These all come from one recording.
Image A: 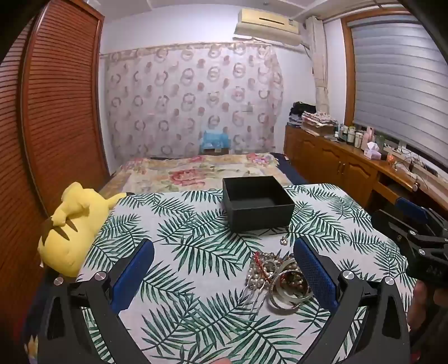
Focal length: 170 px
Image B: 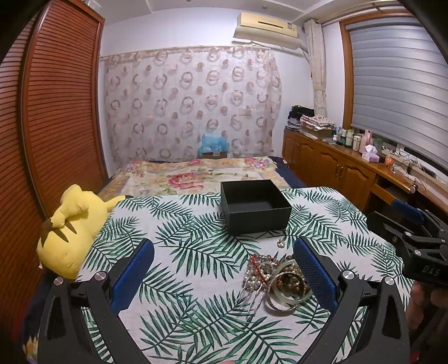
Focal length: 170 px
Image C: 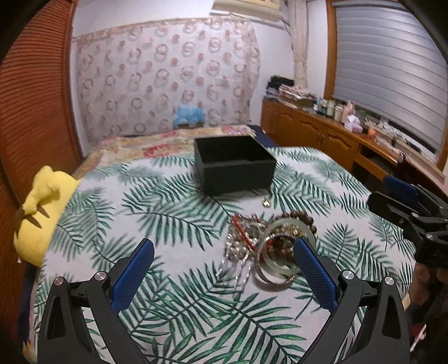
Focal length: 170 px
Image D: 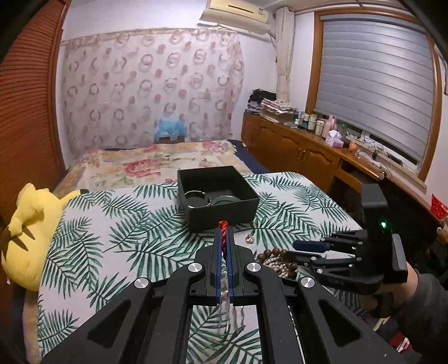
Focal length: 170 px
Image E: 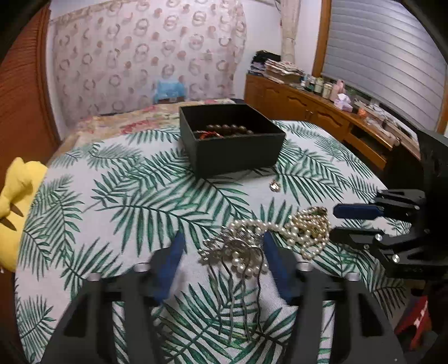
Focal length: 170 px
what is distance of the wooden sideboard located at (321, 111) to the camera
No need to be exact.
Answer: It's roughly 1139 mm from the lens.
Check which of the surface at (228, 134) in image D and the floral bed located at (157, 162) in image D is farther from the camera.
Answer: I think the surface at (228, 134) in image D.
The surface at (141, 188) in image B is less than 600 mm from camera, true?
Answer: no
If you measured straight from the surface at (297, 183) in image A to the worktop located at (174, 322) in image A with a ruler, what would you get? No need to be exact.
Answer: 1170 mm
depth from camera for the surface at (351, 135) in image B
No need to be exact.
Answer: The depth is 1401 mm.
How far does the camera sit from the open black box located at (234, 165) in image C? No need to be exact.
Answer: About 265 mm from the camera.
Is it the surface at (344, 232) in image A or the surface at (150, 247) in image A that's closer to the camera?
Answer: The surface at (150, 247) in image A is closest.
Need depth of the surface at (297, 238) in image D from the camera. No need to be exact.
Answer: It's 302 mm away.
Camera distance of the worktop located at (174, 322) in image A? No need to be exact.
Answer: Somewhere near 174 mm.
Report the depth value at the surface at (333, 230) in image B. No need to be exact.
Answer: Estimated at 336 mm.
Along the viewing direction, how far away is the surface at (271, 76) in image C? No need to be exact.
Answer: 1919 mm, roughly.
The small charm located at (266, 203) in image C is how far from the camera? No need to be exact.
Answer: Estimated at 281 mm.
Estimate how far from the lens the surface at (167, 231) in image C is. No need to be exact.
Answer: That's 225 mm.
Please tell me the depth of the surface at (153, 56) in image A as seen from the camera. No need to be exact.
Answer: The surface at (153, 56) in image A sits about 1497 mm away.
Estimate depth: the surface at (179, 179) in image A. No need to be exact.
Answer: The surface at (179, 179) in image A sits about 1190 mm away.
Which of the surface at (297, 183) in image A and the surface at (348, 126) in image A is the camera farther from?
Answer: That's the surface at (348, 126) in image A.
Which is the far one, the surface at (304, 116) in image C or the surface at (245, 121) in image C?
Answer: Probably the surface at (245, 121) in image C.
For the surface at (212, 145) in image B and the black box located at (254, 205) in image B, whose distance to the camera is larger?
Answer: The farther one is the surface at (212, 145) in image B.
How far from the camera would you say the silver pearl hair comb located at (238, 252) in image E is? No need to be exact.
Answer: Close to 147 mm.
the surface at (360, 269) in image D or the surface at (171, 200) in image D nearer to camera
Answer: The surface at (360, 269) in image D, by the look of it.
